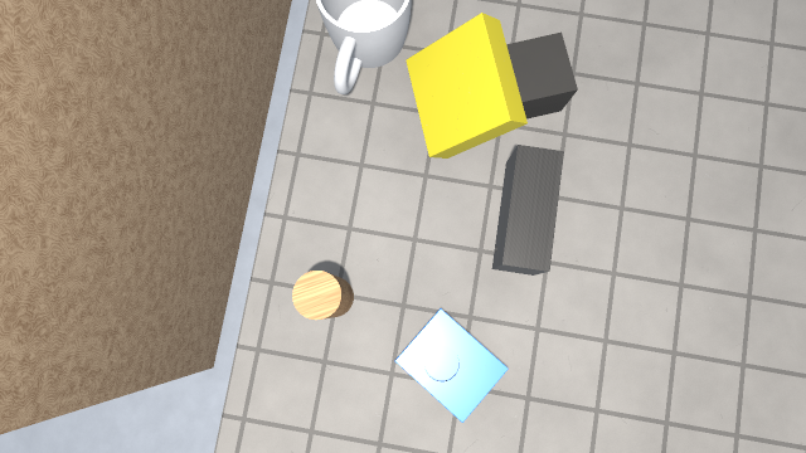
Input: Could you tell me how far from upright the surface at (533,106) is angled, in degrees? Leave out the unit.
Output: 0
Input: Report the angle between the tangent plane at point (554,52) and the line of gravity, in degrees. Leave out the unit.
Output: 90
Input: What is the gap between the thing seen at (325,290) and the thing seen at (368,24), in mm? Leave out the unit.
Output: 143
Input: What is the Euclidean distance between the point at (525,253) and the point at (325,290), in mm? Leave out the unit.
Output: 147
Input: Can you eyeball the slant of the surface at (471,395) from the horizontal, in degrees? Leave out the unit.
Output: 0
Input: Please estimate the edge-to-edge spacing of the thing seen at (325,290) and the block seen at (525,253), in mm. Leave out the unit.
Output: 115
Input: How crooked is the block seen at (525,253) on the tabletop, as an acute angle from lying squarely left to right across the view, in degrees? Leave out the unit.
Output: 81
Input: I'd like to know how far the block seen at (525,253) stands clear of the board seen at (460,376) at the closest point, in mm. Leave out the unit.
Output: 52
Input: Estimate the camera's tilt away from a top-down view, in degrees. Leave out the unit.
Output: 8
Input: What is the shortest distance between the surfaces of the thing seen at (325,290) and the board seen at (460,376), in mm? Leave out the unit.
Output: 55
